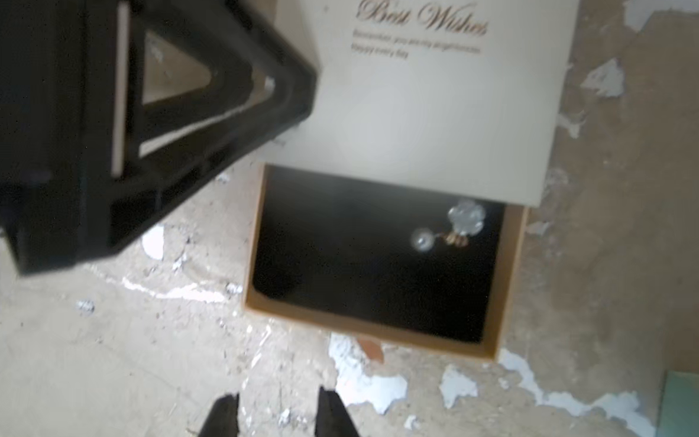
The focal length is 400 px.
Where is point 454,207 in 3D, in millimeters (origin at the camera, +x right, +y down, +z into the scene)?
(33, -4, 143)

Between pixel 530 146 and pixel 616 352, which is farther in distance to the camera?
pixel 616 352

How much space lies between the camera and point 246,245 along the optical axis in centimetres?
16.6

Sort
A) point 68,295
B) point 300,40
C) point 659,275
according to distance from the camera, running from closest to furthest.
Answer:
point 300,40 < point 68,295 < point 659,275

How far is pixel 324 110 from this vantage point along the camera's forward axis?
127 millimetres

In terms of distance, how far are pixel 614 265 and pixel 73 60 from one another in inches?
7.79

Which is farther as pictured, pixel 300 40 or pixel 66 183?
pixel 300 40

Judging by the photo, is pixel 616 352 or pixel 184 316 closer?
pixel 184 316

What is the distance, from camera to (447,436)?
185 millimetres

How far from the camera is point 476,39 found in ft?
0.425

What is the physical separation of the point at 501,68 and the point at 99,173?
0.118 m

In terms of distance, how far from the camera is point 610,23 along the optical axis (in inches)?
6.74

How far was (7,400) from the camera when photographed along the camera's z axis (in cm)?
16.2

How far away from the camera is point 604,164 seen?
0.582ft

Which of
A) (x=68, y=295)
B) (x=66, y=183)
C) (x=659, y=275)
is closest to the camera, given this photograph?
(x=66, y=183)

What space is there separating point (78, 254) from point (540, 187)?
0.130m

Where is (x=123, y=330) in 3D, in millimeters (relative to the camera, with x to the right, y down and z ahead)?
(-101, 47, 164)

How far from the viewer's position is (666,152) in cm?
18.0

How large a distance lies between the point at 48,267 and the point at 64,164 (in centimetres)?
1.8

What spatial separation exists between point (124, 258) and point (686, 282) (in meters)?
0.229

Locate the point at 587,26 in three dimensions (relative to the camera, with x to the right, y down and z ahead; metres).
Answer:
(0.089, -0.070, 0.170)

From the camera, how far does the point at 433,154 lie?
133 millimetres

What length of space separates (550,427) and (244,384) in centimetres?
12.8
